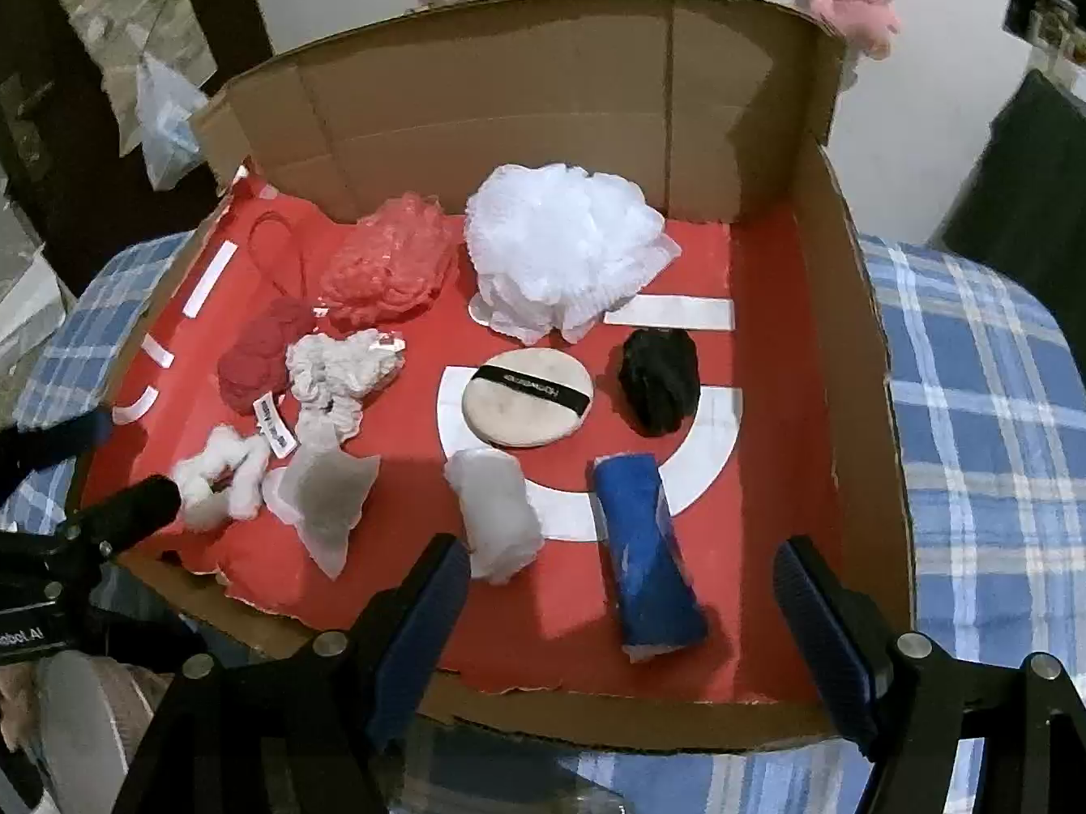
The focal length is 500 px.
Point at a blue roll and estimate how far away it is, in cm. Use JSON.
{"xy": [647, 558], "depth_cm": 16.6}
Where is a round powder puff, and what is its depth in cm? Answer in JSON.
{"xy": [530, 397], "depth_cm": 20.2}
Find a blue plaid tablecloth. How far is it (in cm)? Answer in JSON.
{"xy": [988, 421], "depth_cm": 20.6}
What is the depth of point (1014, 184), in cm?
70.7
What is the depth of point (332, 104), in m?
0.217
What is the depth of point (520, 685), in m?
0.154
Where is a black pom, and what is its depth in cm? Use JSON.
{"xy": [660, 381], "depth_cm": 18.2}
